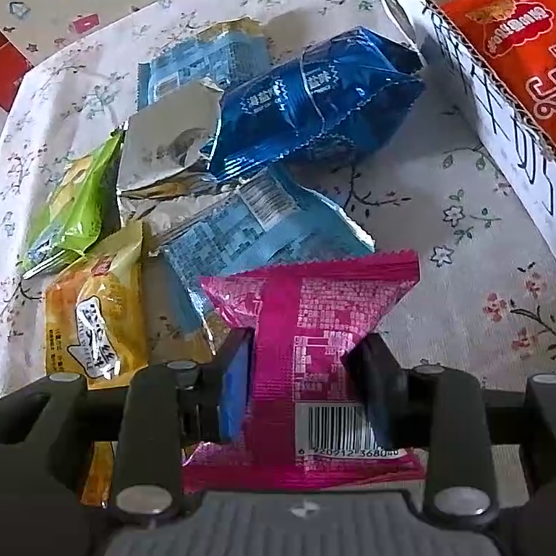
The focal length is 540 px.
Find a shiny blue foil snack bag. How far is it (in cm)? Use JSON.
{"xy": [338, 101], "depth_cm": 19.5}
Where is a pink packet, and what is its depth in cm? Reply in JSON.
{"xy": [306, 434], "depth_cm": 12.4}
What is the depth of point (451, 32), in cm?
17.5
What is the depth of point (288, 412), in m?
0.125
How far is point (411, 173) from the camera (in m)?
0.228
